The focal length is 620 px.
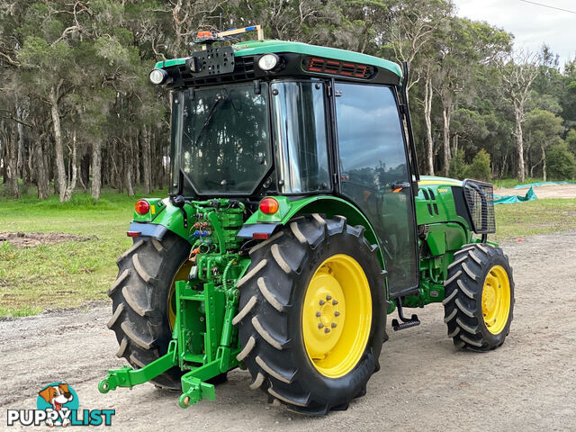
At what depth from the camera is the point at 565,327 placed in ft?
23.0

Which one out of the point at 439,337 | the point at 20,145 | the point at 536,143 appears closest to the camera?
the point at 439,337

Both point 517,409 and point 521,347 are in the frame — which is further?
point 521,347

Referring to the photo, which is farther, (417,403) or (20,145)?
(20,145)

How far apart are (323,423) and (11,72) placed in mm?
33124

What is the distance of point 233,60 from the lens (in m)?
4.64

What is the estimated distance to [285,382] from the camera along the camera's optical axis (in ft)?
13.6

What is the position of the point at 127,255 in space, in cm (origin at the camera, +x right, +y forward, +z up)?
(-130, 499, -32)

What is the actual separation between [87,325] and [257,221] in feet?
13.3

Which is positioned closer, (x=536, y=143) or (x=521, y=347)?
(x=521, y=347)

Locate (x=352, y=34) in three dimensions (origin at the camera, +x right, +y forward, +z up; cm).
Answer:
(435, 4169, 1227)

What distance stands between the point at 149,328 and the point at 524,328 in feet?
14.5

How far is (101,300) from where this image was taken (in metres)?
9.12

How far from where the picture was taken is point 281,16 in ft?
127

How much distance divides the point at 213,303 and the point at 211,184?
1.12 metres

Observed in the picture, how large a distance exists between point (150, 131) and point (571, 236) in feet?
123

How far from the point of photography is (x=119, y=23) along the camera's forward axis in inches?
1243

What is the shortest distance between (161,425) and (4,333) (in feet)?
11.7

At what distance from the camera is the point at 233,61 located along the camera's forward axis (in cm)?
464

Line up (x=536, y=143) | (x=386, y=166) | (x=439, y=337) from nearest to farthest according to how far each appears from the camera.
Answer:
(x=386, y=166) → (x=439, y=337) → (x=536, y=143)

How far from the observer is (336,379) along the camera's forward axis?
457 cm

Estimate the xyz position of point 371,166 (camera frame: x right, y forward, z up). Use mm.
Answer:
(723, 5348, 434)

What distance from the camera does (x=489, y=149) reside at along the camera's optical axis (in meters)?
70.8
